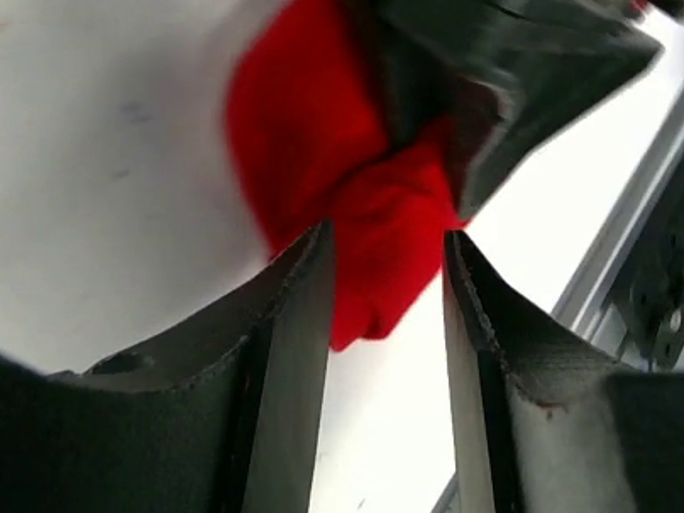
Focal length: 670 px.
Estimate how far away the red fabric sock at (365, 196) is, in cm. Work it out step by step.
True size ≈ 8.5 cm
Opposite edges: (261, 37), (424, 287)
Apparent size = √((424 − 261)² + (287 − 37)²) = 298 px
Depth = focal length × true size ÷ apparent size = 670 × 8.5 ÷ 298 = 19.1 cm
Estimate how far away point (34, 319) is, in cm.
15.5
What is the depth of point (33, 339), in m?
0.15
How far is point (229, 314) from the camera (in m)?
0.09
